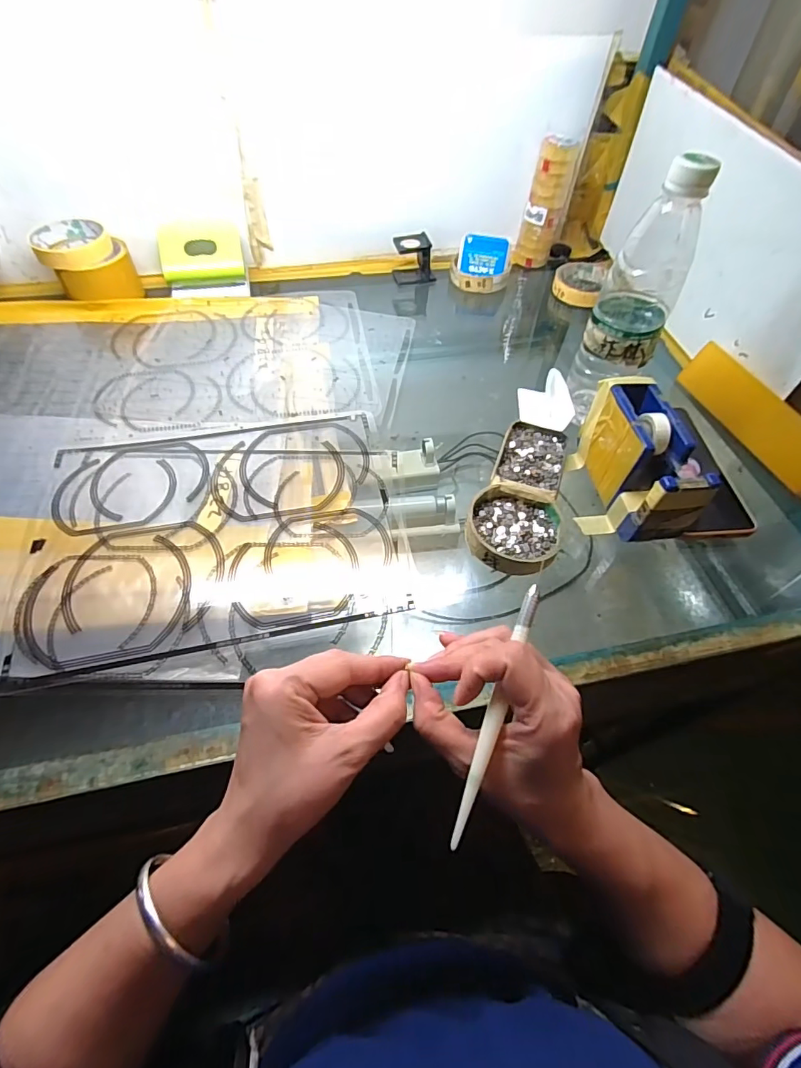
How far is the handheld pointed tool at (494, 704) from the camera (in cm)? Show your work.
Edges: (537, 586), (450, 849)
Actual size parallel to the image plane ≈ 14.6 cm
Size in pixels = sqrt((537 - 450)^2 + (849 - 586)^2) = 277 px
Focal length ≈ 480 px
Distance = focal length * actual size / size in pixels = 480 * 14.6 / 277 = 25.3 cm
